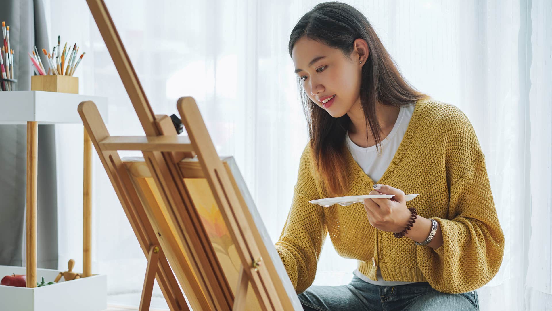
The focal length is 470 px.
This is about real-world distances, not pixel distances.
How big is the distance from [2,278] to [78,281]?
18.4 inches

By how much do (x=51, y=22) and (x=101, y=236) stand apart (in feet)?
3.87

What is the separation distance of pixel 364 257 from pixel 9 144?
186cm

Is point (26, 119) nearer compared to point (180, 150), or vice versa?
point (180, 150)

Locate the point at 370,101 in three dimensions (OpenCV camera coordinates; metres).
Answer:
(0.27, -0.15, 1.34)

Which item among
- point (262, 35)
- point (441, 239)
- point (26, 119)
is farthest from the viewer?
point (262, 35)

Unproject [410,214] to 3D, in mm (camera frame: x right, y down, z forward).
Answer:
(318, 138, 1103)

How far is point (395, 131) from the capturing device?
1.35 m

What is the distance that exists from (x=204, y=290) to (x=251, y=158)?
1358 mm

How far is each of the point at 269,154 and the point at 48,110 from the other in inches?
37.9

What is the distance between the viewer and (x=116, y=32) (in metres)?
0.78

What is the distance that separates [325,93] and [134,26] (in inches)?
57.0

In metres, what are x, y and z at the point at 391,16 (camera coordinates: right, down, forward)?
(0.49, -0.59, 2.00)

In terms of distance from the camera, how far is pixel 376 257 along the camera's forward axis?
4.32 feet

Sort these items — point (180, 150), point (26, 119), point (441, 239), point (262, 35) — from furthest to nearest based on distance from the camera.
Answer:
point (262, 35)
point (26, 119)
point (441, 239)
point (180, 150)

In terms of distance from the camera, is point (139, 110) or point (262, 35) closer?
point (139, 110)

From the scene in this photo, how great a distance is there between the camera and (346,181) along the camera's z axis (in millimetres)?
1397

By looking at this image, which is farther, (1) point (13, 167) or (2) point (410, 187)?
(1) point (13, 167)

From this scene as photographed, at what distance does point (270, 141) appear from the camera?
2.21 meters

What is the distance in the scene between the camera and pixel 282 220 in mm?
2217

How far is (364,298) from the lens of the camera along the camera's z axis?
1.34 metres

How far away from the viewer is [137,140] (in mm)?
791

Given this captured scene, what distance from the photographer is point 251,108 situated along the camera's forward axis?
2238 millimetres
